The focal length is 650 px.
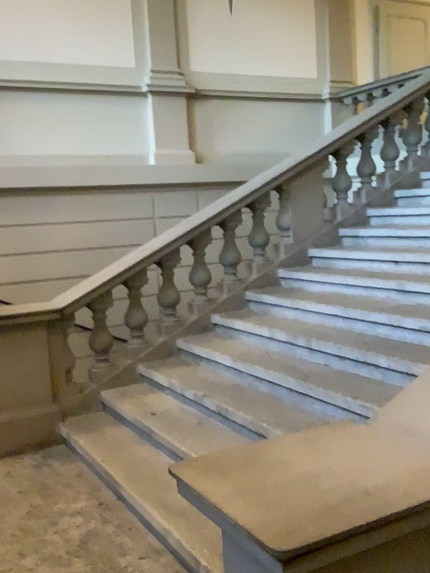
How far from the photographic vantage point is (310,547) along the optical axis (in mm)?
1239

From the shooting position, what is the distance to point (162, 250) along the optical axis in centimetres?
489

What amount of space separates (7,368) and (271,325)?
72.1 inches

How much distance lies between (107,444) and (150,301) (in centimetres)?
127

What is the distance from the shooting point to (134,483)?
3495 mm

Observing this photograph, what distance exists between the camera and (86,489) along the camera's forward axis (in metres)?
3.74

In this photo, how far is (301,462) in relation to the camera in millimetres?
1541

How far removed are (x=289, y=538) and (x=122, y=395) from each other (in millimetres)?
3610

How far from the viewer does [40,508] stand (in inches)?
140

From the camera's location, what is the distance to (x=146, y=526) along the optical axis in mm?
3200

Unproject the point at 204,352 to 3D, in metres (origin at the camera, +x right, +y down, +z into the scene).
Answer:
(-0.08, 0.48, 4.70)

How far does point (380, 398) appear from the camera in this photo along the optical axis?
333cm

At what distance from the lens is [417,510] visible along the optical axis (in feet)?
4.53

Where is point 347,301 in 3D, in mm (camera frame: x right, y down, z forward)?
(899, 103, 4405)

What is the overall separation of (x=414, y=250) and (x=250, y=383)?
5.41ft

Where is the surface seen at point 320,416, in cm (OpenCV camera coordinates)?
(56, 70, 348)
